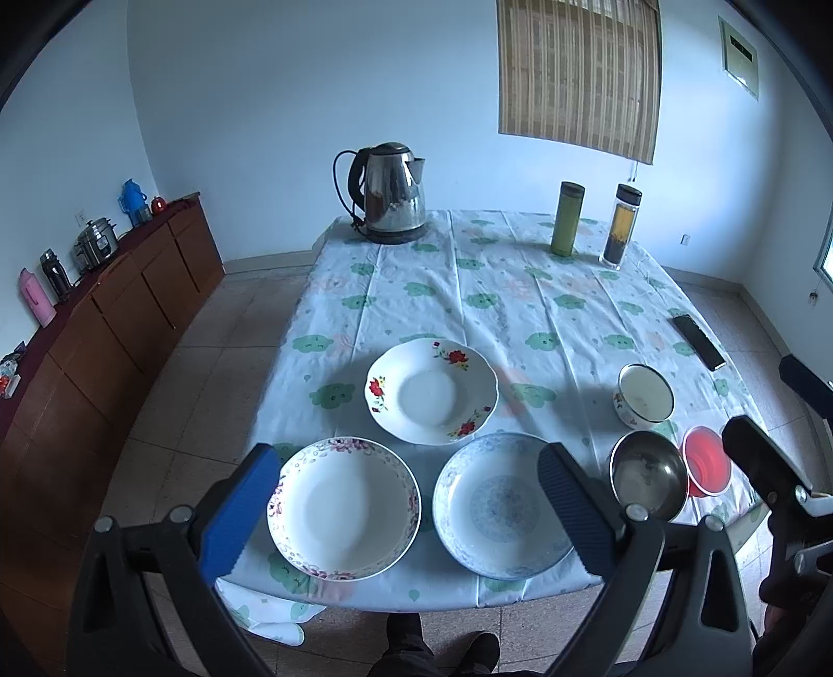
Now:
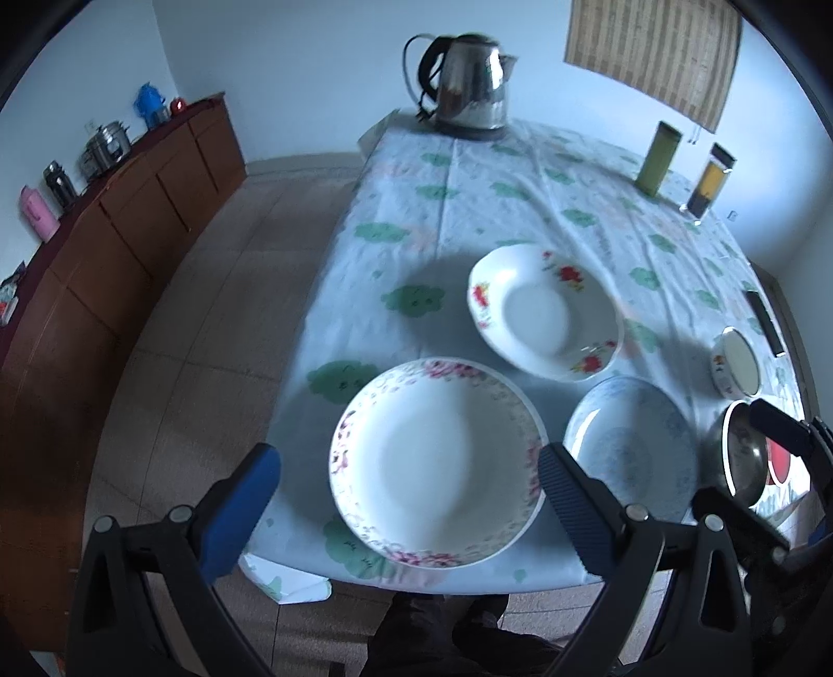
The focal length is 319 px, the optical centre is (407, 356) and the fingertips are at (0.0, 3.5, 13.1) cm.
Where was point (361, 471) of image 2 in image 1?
[291, 516]
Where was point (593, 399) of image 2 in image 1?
[466, 455]
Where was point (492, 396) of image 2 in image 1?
[381, 460]
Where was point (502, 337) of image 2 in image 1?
[392, 417]
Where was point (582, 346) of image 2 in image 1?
[467, 414]
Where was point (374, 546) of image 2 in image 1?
[296, 565]
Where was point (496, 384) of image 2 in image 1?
[381, 452]
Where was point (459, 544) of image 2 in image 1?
[359, 566]
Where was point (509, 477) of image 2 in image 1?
[395, 518]
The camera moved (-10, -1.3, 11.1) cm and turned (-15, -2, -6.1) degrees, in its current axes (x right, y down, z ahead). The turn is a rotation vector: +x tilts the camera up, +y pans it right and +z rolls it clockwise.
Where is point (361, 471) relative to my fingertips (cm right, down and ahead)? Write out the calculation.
Match in image 1: (291, 516)
Lens distortion: too large to triangulate
Depth ~ 25.0 cm
Right of the camera ~ -3.8 cm
Down from the camera ~ 9.6 cm
From the fingertips = (right, down, depth) - fingertips = (-3.8, 9.6, 25.0) - (0.0, 3.5, 13.1) = (-3.8, 6.1, 11.9) cm
Between the fingers? no
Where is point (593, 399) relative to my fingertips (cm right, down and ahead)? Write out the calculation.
Match in image 1: (466, 455)
Lens distortion: too large to triangulate
Depth ~ 25.9 cm
Right of the camera ~ 17.3 cm
Down from the camera ~ 4.0 cm
From the fingertips = (right, down, depth) - fingertips = (17.3, 4.0, 25.9) - (0.0, 3.5, 13.1) = (17.3, 0.5, 12.8) cm
Between the fingers? no
